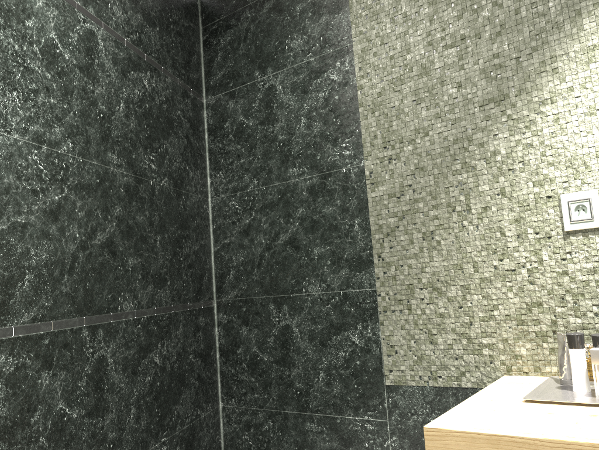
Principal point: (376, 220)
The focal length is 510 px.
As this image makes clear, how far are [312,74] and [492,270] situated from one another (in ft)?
4.18

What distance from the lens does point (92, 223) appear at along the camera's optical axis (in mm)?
1813

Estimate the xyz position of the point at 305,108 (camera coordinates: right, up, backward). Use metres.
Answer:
(-0.34, 0.54, -2.46)

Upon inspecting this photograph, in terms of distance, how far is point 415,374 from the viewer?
6.81 feet

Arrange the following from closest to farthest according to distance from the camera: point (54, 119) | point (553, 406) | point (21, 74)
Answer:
point (553, 406) < point (21, 74) < point (54, 119)

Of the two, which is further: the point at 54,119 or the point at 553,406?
the point at 54,119

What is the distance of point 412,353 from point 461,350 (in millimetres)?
217

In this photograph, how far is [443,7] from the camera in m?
2.08

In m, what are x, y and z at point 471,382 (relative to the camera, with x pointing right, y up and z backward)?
(0.36, -0.61, -1.95)

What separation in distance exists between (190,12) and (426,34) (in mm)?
1456

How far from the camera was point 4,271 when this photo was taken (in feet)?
4.67

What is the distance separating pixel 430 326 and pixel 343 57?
1265 millimetres

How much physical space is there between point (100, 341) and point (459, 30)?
5.81 feet

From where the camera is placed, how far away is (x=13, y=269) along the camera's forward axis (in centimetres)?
145

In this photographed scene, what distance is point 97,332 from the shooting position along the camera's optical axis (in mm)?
1783

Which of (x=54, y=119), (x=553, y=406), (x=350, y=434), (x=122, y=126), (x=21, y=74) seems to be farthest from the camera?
(x=350, y=434)

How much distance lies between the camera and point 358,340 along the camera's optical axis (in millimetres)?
2236

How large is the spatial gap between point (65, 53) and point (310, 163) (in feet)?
3.47

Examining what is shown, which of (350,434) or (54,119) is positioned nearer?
(54,119)

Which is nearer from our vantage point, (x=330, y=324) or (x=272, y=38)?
(x=330, y=324)

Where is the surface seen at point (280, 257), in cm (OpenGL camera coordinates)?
(-47, -18, -251)

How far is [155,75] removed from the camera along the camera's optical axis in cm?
236

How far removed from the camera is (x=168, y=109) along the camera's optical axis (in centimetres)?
245
